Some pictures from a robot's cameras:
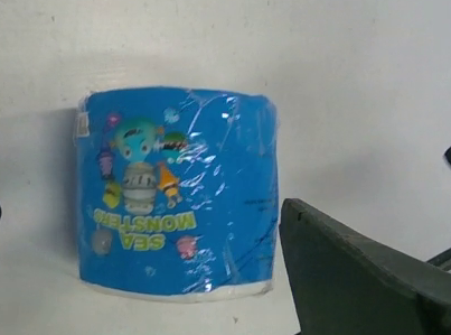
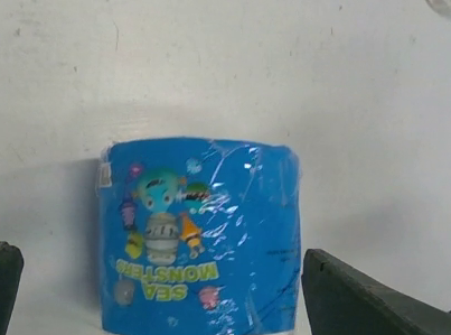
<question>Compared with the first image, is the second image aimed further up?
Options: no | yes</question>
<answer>yes</answer>
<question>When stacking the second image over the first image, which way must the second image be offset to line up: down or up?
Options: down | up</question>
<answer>up</answer>
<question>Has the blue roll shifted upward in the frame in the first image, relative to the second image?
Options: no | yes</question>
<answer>yes</answer>
